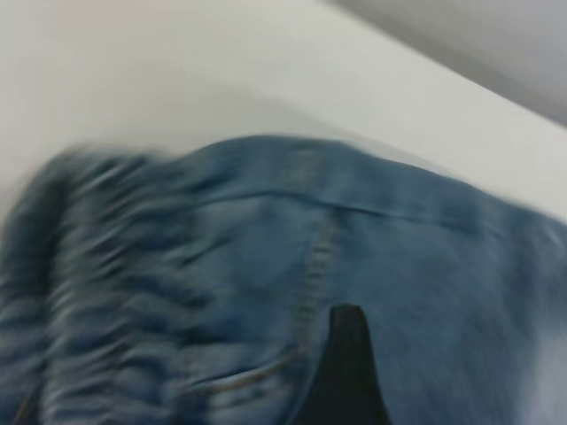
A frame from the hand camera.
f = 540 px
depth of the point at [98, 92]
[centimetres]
27.4
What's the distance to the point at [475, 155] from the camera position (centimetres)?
37.9
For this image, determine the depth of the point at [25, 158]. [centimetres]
25.4
